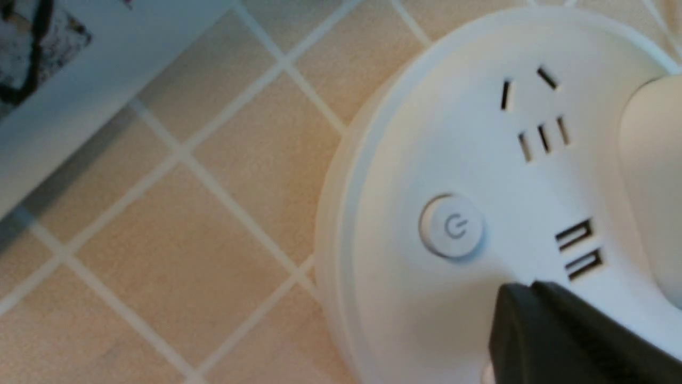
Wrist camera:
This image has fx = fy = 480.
The distance from the camera to the round power button at (452, 226) comes out to 11.8 cm.
The z-distance from the camera to point (479, 64) is 12.2 cm.
Out of point (581, 355) and point (103, 353), closest to the camera is point (581, 355).
From the viewpoint of this photo, point (110, 144) is 12.6 cm away.
Point (292, 326) is at a depth of 14.0 cm.
Measured point to point, point (642, 308) and the round power button at (452, 226) are 6.4 cm apart.
Relative to the camera, point (163, 91) sits at a depth of 12.9 cm.
Between point (163, 91) and point (479, 64), the distance is 8.3 cm.
